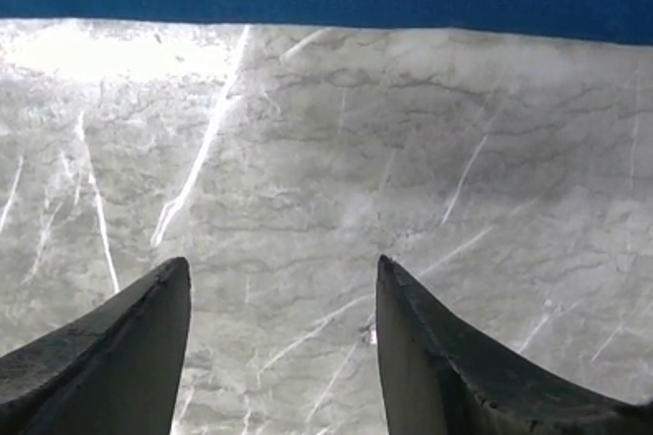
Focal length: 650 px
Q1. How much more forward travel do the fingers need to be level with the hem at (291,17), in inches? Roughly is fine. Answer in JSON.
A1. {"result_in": 3}

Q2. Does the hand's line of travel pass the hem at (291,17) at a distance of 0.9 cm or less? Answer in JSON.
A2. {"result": false}

